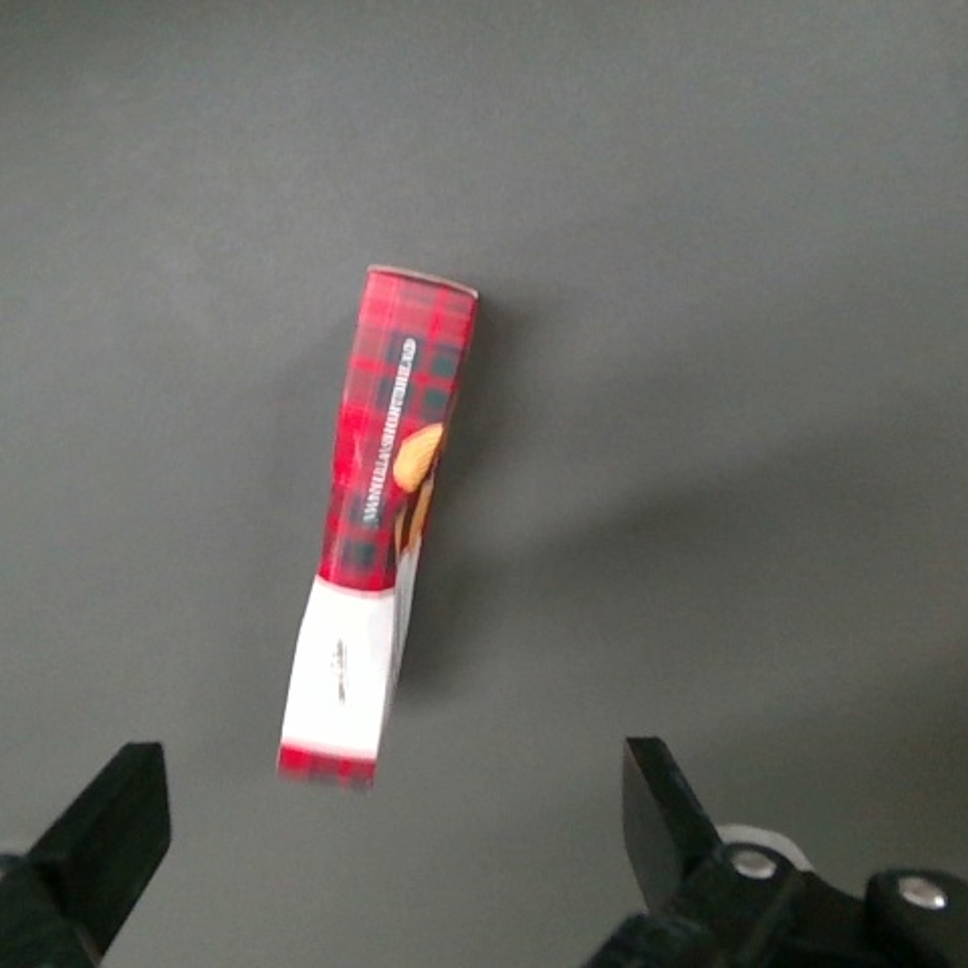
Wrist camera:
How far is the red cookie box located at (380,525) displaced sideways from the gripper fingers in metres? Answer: left 0.013 m
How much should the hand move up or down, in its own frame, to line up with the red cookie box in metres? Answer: up 0.018 m
